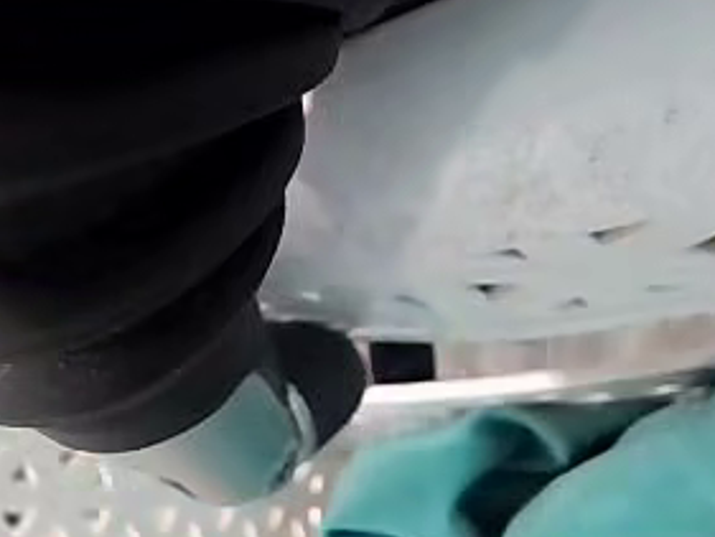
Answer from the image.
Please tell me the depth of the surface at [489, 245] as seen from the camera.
85 millimetres.
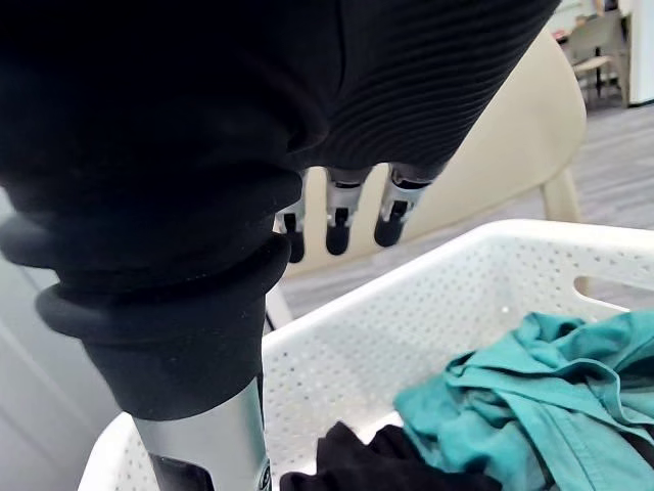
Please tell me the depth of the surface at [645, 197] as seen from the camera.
1109 millimetres.
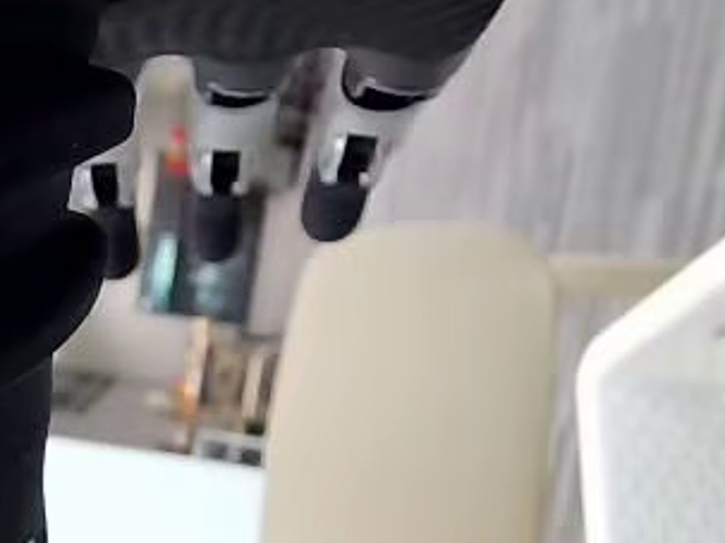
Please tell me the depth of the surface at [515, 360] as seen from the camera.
544 millimetres.
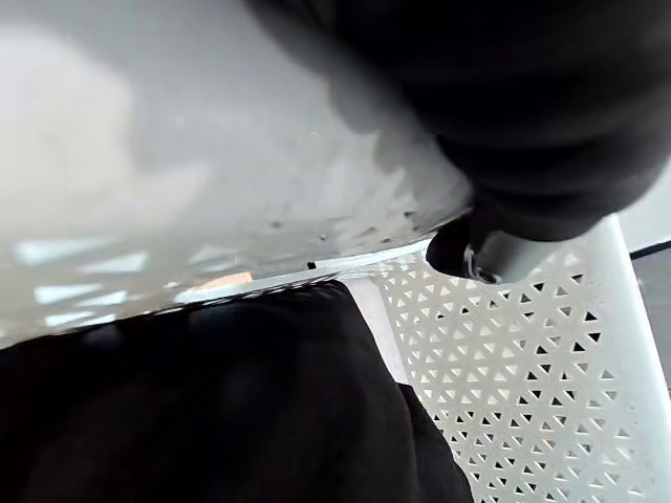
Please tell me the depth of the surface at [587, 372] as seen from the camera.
143 millimetres.
